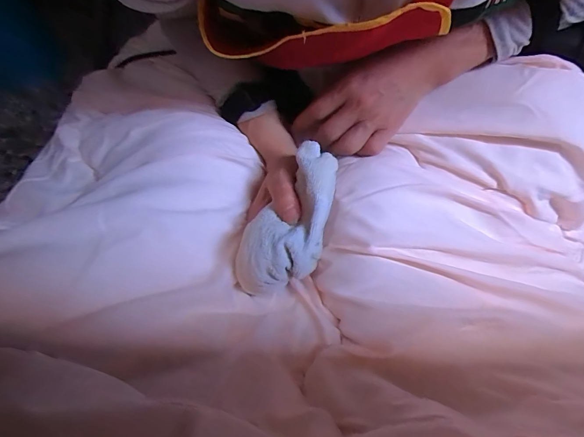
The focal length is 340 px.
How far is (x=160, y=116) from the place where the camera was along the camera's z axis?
1.126ft

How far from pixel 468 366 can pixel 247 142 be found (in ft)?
0.936

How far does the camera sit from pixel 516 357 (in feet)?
0.930

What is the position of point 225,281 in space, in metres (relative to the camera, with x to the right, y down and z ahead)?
(-0.056, 0.053, 0.282)

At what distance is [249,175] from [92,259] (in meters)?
0.154

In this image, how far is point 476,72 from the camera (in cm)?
31.6

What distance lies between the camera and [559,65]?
0.307m

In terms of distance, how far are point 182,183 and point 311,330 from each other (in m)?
0.167

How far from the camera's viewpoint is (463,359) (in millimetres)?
265

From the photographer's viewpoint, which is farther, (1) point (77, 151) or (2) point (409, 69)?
(1) point (77, 151)

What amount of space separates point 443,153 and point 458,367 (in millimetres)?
188

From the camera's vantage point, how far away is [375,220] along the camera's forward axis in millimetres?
286

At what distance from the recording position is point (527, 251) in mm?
345

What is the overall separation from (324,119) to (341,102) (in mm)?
22

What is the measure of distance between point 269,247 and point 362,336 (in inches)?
4.09

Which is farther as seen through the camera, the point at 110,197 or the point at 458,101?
the point at 458,101

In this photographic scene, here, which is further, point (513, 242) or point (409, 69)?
point (513, 242)

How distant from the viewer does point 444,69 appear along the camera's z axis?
0.304 m

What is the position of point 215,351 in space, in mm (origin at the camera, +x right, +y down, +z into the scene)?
(-52, 89, 226)

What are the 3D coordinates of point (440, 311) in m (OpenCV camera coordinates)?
(0.124, 0.077, 0.280)

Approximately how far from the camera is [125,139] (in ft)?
1.132

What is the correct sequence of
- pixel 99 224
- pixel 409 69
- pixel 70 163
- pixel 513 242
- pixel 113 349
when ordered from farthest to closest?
pixel 70 163 → pixel 513 242 → pixel 409 69 → pixel 99 224 → pixel 113 349

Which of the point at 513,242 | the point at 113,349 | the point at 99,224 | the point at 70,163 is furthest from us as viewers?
the point at 70,163
